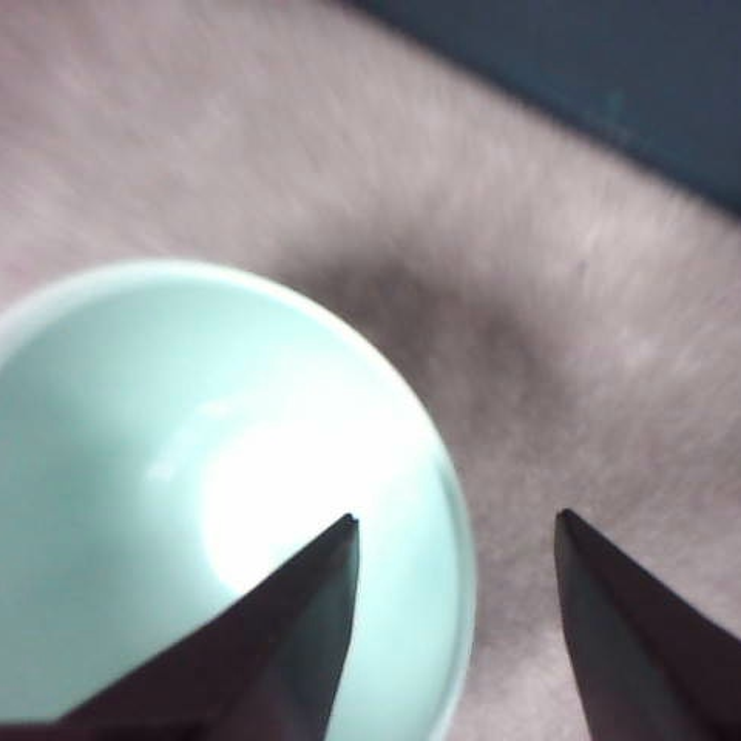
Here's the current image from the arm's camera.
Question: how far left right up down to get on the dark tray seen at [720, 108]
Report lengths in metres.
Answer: 0.063m right, 0.070m up.

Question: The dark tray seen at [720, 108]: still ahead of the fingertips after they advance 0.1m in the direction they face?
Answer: Nope.

